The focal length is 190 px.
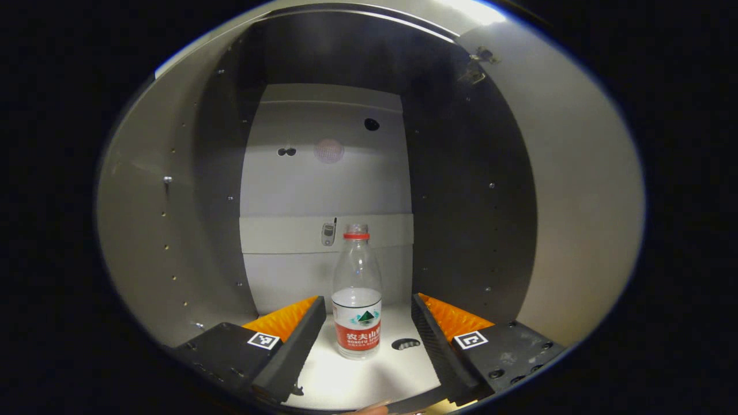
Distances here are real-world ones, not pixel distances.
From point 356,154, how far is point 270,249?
27.3cm

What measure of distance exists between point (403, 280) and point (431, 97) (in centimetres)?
44.4

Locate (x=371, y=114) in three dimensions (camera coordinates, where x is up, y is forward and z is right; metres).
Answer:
(0.261, 0.386, 0.009)

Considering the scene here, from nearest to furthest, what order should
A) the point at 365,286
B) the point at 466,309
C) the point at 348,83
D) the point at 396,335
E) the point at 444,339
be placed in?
1. the point at 444,339
2. the point at 365,286
3. the point at 466,309
4. the point at 396,335
5. the point at 348,83

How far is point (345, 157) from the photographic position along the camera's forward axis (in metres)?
0.36

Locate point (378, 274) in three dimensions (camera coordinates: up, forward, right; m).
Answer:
(-0.089, 0.213, 0.013)

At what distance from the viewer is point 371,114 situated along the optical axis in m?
0.39

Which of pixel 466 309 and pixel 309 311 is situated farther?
pixel 466 309

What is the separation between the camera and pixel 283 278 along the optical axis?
30.4 cm

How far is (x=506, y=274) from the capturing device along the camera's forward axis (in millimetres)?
163

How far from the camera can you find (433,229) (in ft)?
1.06

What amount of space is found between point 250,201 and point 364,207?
0.22 m

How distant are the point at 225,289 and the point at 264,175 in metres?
0.24

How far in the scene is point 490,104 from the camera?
163 millimetres

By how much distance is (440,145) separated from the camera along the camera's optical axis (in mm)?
289

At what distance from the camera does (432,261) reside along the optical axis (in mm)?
321

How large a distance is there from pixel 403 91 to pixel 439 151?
0.26 meters

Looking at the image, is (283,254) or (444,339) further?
(283,254)

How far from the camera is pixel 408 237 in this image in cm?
38.2

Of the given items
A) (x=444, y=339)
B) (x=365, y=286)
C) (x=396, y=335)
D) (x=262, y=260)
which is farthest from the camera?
(x=262, y=260)

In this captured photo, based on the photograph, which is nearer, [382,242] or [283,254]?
[283,254]

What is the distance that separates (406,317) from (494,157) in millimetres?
362

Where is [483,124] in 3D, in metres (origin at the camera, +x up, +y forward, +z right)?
(0.131, 0.187, 0.155)
